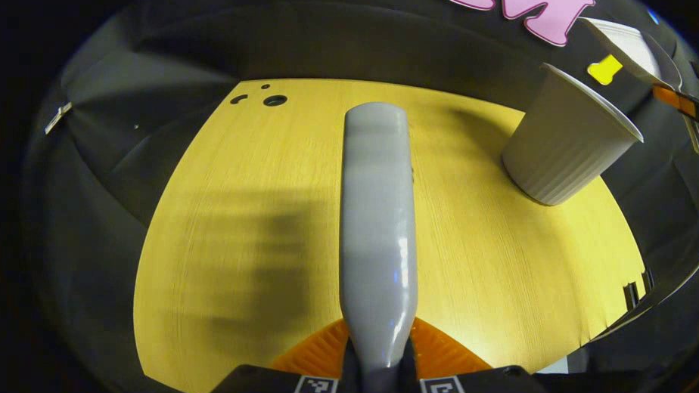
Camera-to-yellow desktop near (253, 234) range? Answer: The yellow desktop near (253, 234) sits about 28.8 centimetres away.
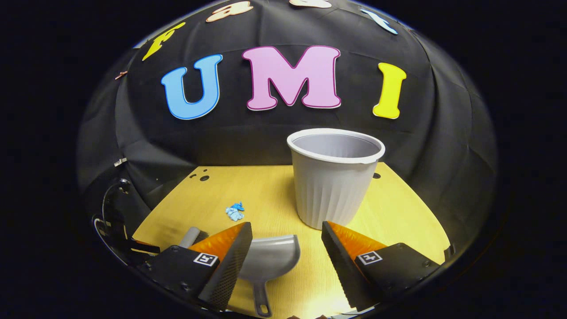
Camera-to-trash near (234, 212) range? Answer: The trash near (234, 212) sits about 39.0 centimetres away.
